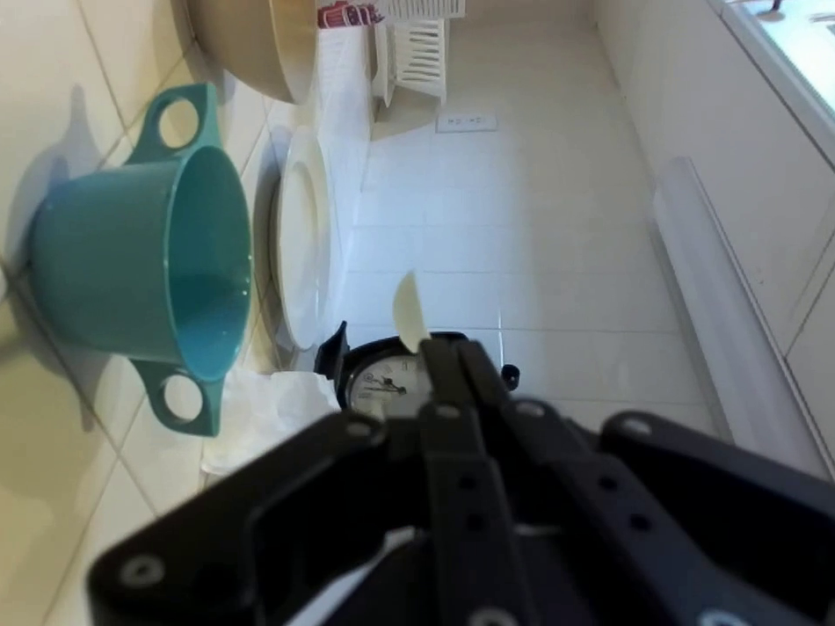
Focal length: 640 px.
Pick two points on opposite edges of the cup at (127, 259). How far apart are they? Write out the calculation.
True size ≈ 10.2 cm
Opposite edges: (26, 259), (251, 259)
Apparent size = 251 - 26 = 225 px
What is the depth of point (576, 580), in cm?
8.6
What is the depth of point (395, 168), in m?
1.22
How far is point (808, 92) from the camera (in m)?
0.62
